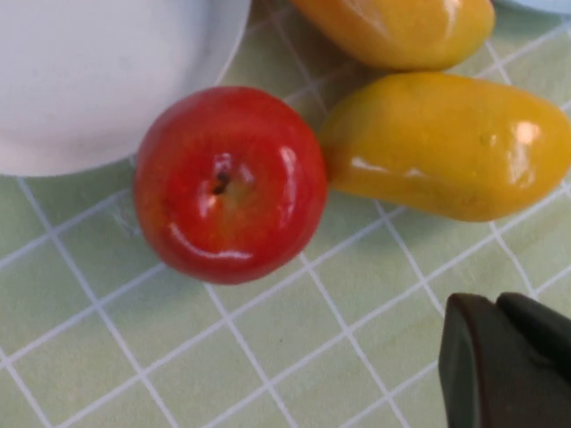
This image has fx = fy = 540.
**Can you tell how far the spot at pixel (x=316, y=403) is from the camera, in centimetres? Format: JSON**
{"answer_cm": 28}

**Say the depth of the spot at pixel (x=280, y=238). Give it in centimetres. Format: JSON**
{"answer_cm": 21}

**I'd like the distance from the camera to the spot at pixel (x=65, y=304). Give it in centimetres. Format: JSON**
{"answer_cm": 26}

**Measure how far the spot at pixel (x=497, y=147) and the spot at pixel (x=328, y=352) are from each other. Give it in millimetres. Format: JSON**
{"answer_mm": 130}

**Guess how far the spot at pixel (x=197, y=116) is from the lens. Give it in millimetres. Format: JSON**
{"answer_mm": 204}

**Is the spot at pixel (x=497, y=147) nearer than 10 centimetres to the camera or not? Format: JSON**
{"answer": false}

